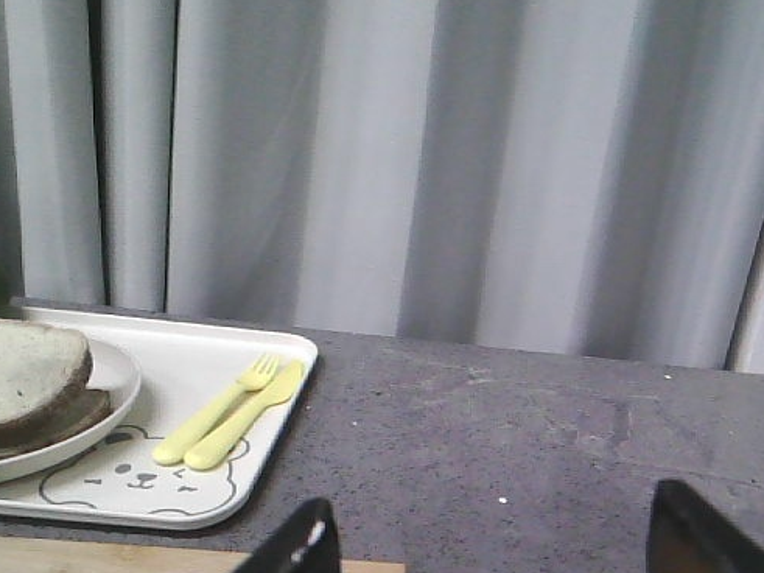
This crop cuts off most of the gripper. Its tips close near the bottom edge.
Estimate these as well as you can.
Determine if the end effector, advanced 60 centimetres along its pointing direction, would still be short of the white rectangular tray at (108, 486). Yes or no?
No
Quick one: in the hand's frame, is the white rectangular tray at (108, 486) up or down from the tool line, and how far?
Down 18.3 centimetres
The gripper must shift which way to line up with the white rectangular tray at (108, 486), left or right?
left
